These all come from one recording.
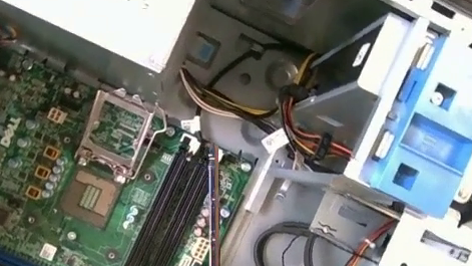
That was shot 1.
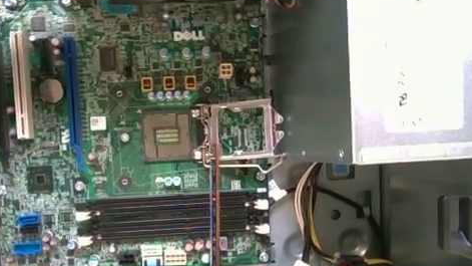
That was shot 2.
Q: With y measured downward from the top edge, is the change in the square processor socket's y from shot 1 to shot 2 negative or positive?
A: Negative.
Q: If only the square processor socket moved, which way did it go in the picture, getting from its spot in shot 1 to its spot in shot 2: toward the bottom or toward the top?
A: Toward the top.
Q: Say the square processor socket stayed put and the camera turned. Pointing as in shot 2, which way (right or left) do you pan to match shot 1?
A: Right.
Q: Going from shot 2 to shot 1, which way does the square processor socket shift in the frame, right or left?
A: Left.
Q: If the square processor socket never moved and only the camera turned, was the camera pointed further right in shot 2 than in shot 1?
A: No.
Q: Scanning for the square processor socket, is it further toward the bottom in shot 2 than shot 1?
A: No.
